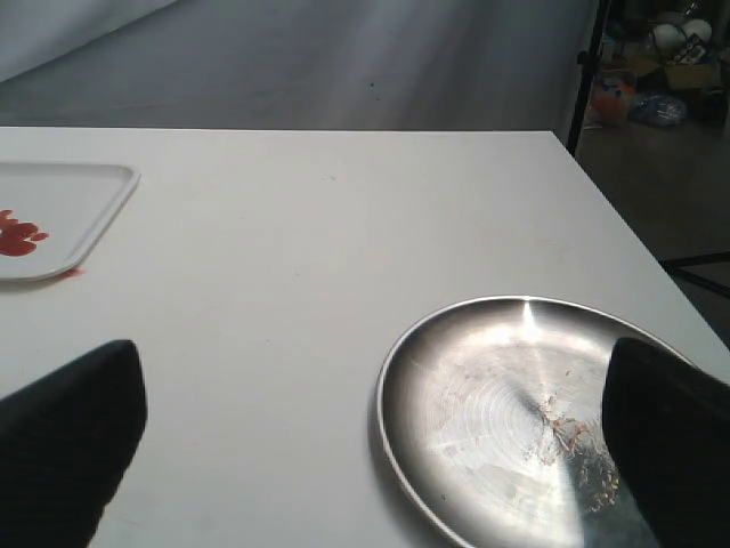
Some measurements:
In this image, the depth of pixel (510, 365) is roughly 36.7 cm.
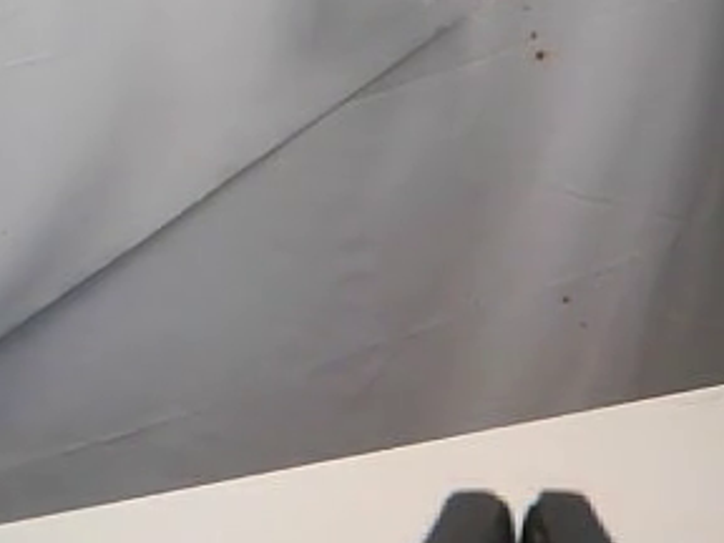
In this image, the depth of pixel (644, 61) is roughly 127.5 cm.
